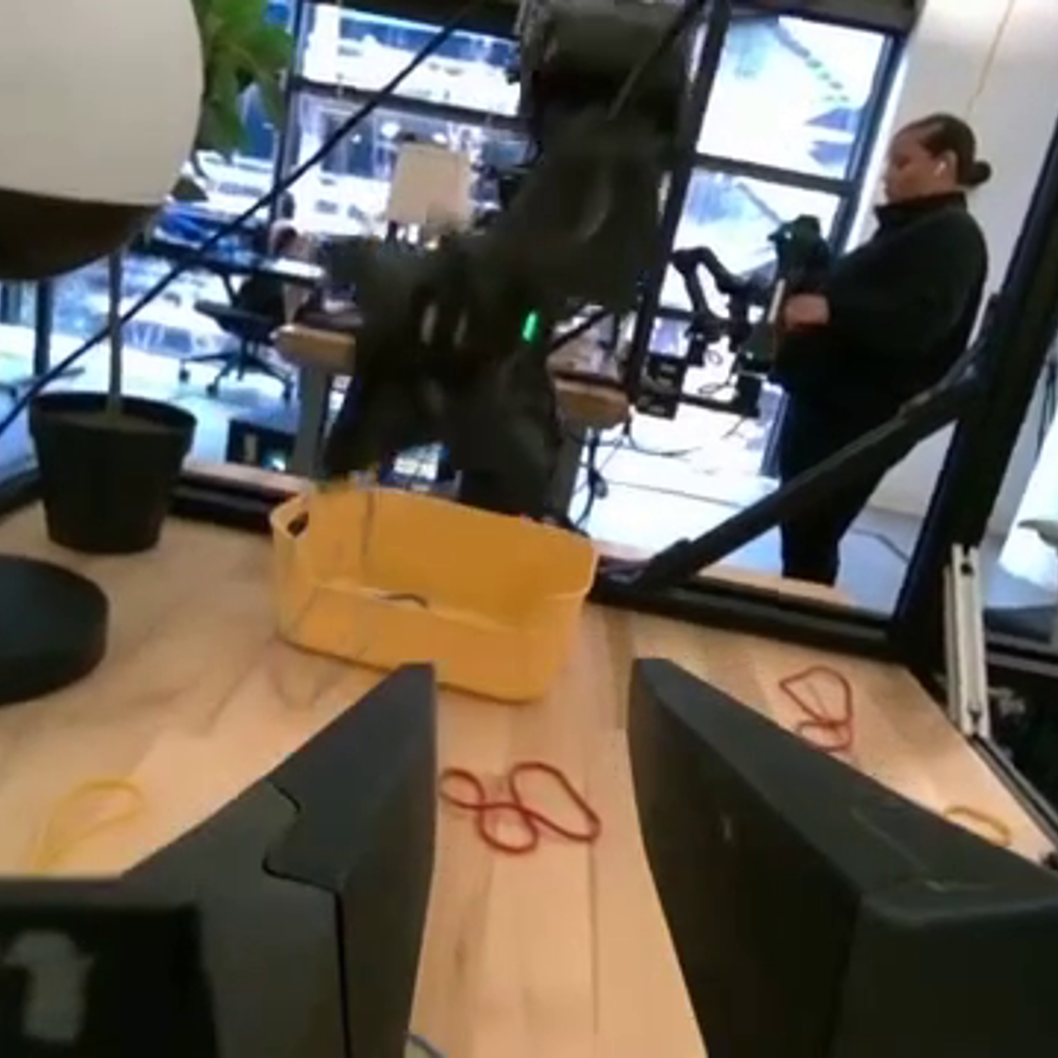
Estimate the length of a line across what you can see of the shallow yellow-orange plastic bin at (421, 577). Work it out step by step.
Physical size ≈ 19.0 cm
Edge pixels: (276, 548), (577, 627)
Apparent size = √((577 − 276)² + (627 − 548)²) = 311 px
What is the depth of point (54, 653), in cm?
49.8
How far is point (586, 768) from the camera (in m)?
0.532
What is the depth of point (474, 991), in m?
0.361
